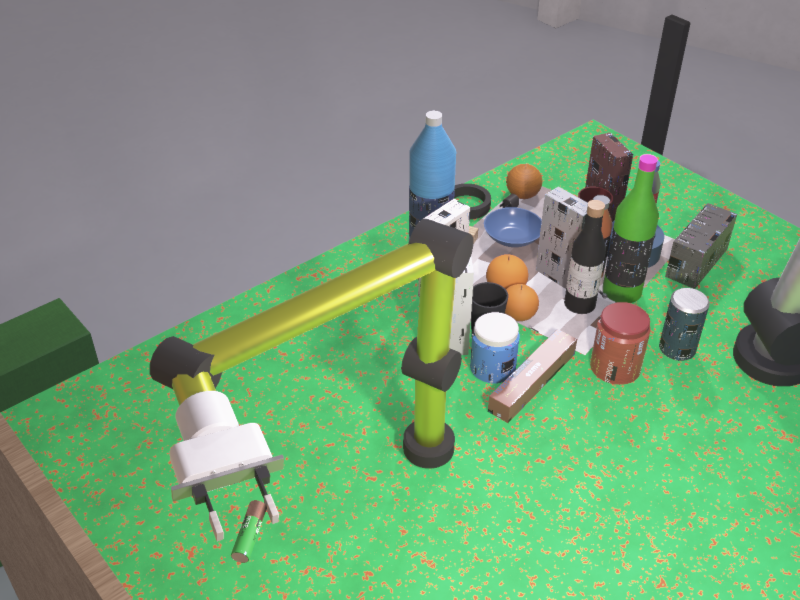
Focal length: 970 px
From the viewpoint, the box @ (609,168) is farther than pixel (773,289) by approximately twenty-eight centimetres.
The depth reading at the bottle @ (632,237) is one hundred seventy-five centimetres.
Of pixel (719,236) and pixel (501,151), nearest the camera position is pixel (719,236).
